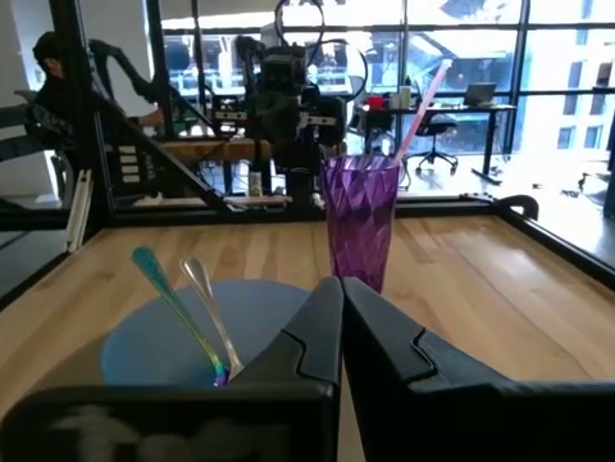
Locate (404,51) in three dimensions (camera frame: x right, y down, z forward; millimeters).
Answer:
(1089, -2011, 4657)

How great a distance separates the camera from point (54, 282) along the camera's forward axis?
1.803 feet

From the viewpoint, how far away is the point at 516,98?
474.7cm

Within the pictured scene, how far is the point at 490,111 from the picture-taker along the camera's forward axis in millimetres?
4222

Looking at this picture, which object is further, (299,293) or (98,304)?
(98,304)

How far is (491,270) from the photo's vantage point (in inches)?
21.98

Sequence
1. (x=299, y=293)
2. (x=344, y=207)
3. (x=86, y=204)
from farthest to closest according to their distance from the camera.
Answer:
(x=86, y=204), (x=344, y=207), (x=299, y=293)

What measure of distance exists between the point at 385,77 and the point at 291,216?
4.413 metres

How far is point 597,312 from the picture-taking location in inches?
17.78

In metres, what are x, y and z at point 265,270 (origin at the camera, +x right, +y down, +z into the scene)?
(-0.057, 0.053, 0.576)

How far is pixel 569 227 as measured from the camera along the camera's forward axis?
120.91 inches

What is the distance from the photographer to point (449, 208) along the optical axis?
77.8cm

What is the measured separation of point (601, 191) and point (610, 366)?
167.20 inches

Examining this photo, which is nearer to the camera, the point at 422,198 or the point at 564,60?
the point at 422,198

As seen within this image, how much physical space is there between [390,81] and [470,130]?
1.091 m

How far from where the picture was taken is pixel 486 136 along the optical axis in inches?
183.31

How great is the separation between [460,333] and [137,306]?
361 millimetres
